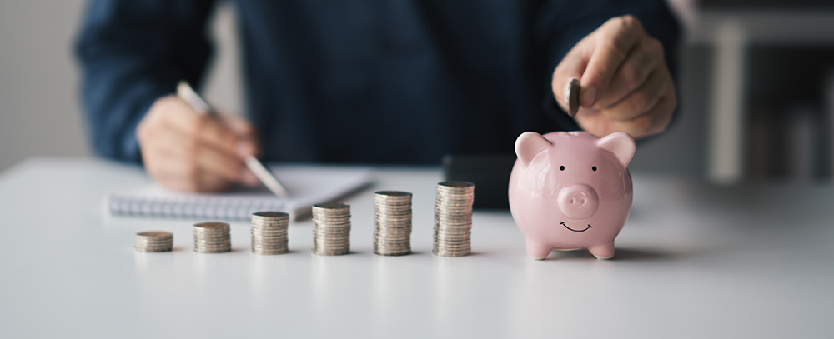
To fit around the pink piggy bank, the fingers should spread 3 inches.
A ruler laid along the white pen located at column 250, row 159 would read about 5 inches.
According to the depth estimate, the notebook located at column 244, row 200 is 25 inches from the camera.
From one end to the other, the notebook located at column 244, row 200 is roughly 8 inches.
